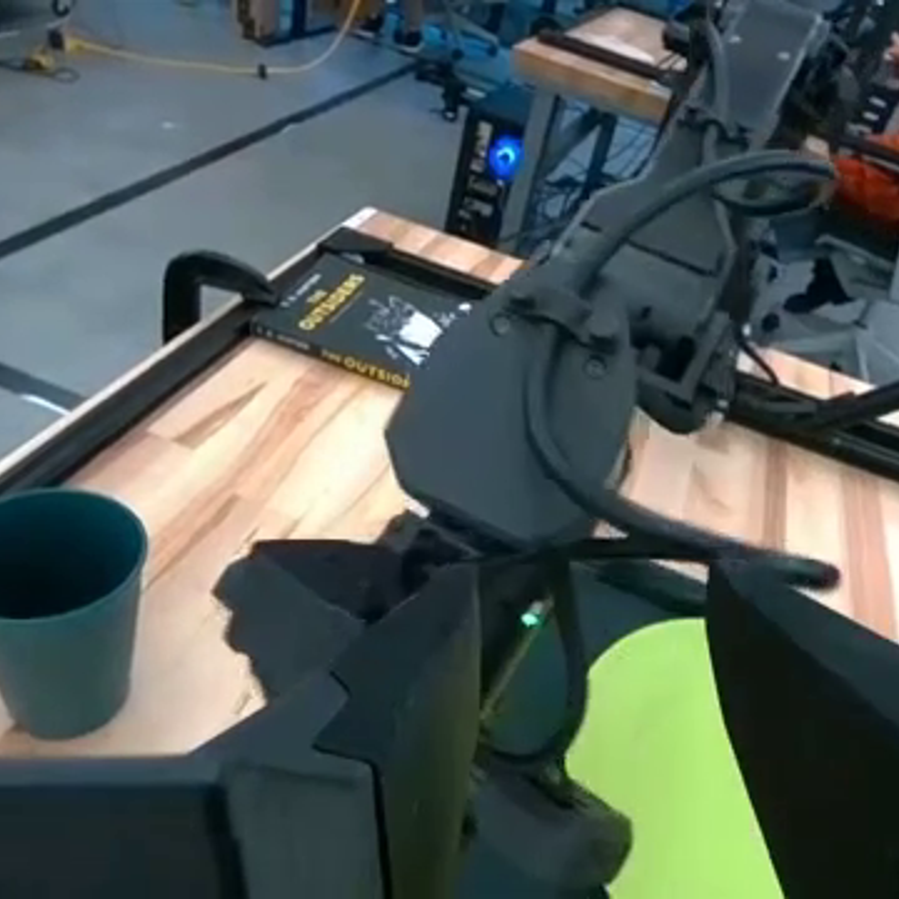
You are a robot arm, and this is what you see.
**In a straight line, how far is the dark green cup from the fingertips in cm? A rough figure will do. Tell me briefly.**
Around 37 centimetres, I'd say.

